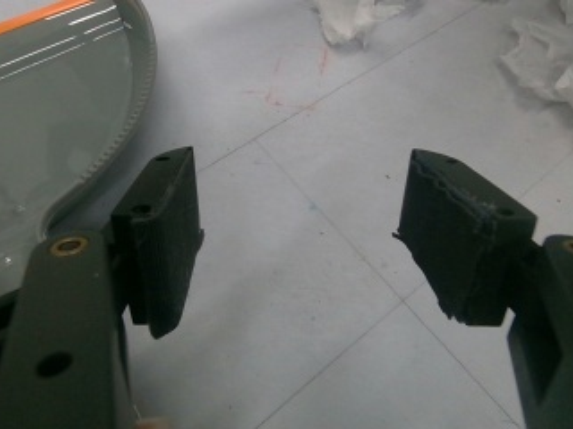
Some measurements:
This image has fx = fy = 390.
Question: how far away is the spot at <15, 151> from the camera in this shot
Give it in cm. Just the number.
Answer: 16.9

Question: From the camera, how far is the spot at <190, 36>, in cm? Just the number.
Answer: 20.5

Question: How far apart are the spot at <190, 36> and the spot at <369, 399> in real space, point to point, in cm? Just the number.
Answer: 19.1

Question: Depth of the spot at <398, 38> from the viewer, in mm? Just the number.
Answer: 209

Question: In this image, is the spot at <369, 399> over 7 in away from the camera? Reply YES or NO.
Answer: NO

